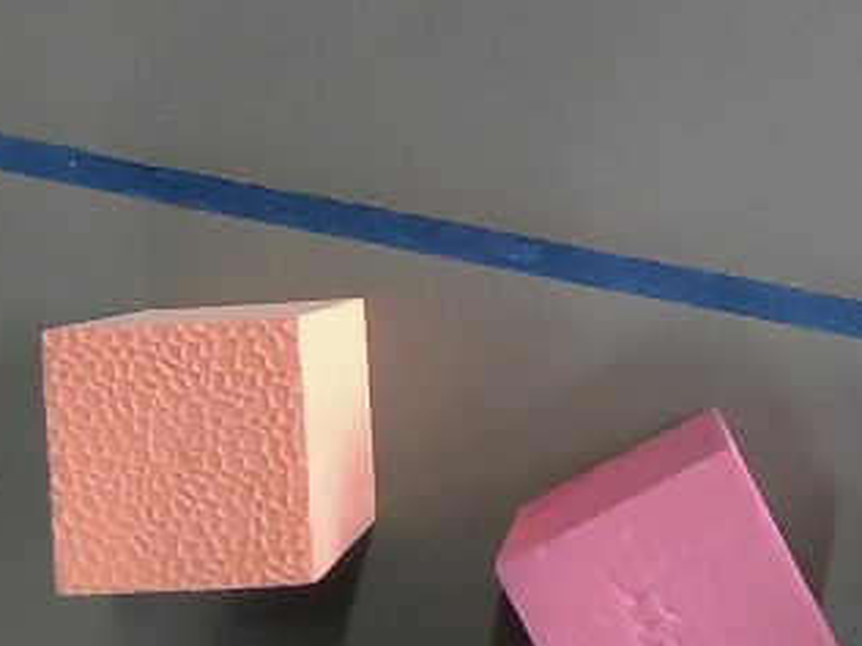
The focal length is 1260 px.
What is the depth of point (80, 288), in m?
0.34
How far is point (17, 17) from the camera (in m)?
0.34
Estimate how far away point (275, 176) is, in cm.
34.2
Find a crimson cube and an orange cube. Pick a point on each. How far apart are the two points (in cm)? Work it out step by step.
Crimson cube: pixel (674, 611), depth: about 28.0 cm
Orange cube: pixel (209, 444), depth: about 28.2 cm
Offset in the image plane: about 11.0 cm
Depth offset = 28.2 - 28.0 = 0.2 cm
Total distance = sqrt(offset in the image plane^2 + depth offset^2) = sqrt(11.0^2 + 0.2^2) = 11.0 cm
